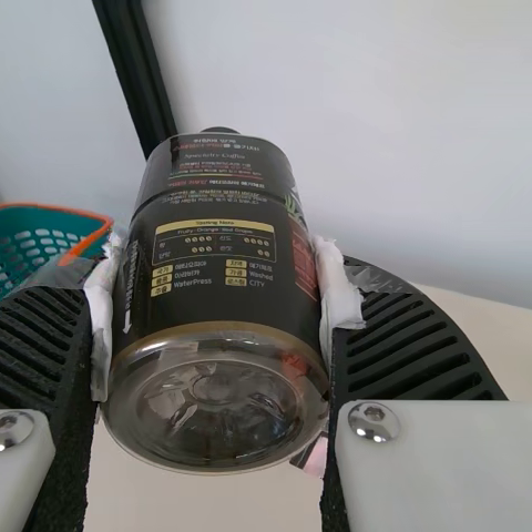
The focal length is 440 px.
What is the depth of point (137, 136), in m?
0.59
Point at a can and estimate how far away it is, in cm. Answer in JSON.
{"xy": [220, 382], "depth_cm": 9.7}
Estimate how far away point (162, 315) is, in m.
0.09
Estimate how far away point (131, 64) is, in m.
0.52
